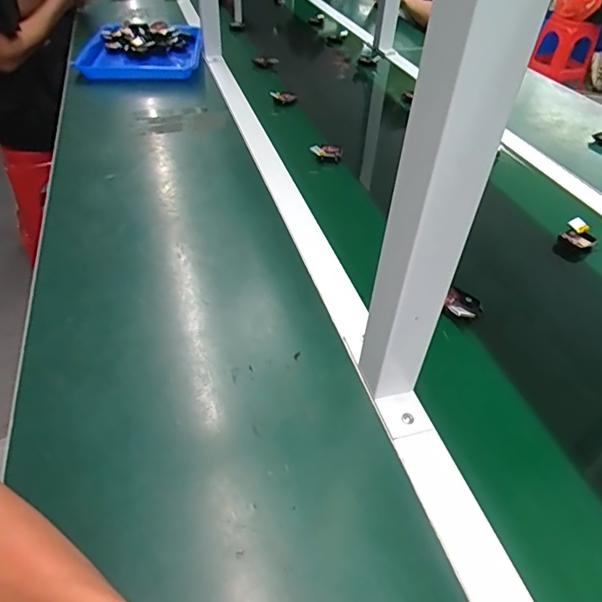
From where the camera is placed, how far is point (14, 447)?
369 mm

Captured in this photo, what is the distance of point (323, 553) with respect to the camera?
324mm

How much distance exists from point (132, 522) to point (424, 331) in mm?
259

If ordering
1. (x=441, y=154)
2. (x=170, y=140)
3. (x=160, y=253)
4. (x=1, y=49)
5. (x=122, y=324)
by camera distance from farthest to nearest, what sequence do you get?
(x=1, y=49)
(x=170, y=140)
(x=160, y=253)
(x=122, y=324)
(x=441, y=154)

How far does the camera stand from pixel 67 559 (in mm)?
267

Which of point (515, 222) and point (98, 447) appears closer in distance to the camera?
point (98, 447)

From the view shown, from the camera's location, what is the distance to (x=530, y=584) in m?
0.32

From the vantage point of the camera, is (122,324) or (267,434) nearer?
(267,434)

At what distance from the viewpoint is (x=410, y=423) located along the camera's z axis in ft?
1.30

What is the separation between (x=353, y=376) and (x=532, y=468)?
0.535 feet

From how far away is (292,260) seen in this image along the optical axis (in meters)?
0.55

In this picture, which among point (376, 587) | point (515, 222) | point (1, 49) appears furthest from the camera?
point (1, 49)

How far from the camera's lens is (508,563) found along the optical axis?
0.33 meters

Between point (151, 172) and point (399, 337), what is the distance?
19.57 inches

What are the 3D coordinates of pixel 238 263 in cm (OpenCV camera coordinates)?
(-7.3, -4.3, 54.2)

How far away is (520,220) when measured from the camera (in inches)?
23.99

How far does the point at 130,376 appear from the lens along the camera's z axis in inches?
16.70

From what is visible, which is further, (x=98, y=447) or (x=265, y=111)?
(x=265, y=111)

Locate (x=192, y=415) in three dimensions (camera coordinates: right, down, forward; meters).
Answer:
(-0.092, 0.098, 0.398)

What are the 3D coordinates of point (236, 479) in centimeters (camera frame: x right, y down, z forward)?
(-5.0, 13.8, 36.0)

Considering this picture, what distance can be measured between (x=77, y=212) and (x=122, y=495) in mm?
373

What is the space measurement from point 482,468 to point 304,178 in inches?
19.24

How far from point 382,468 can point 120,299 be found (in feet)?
1.02
